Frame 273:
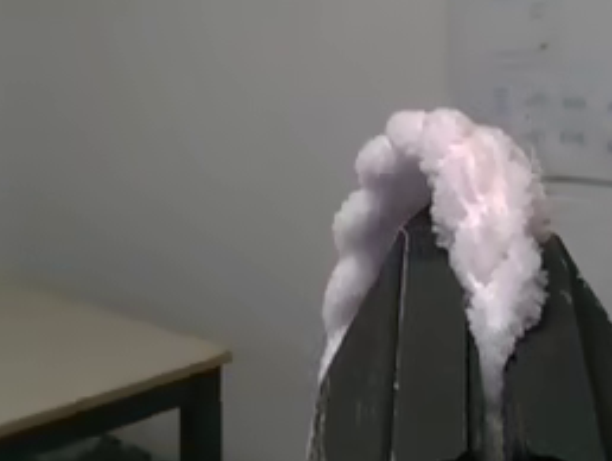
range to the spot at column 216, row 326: 185 cm
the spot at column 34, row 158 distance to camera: 218 cm
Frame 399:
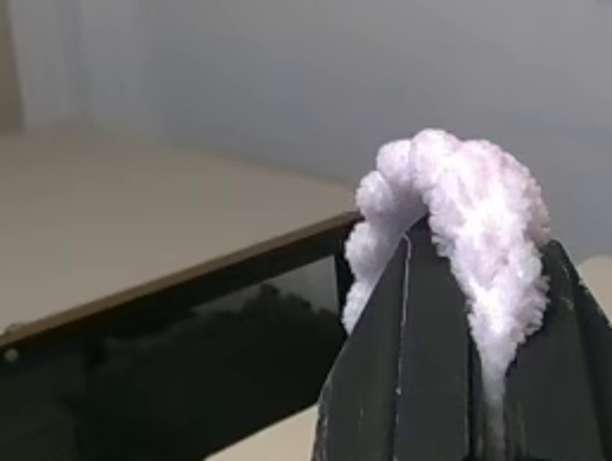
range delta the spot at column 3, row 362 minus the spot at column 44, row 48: -124 cm
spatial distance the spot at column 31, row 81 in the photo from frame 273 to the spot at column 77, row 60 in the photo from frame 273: 18 cm
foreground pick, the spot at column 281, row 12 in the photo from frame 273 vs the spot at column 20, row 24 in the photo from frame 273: the spot at column 281, row 12 in the photo from frame 273
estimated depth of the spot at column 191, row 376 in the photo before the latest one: 134 cm
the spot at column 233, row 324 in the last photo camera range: 201 cm
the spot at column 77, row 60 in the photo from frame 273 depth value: 204 cm
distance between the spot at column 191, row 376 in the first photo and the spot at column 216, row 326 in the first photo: 52 cm
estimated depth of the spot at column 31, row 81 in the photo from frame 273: 216 cm
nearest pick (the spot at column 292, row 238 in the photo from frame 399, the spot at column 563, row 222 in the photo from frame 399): the spot at column 292, row 238 in the photo from frame 399
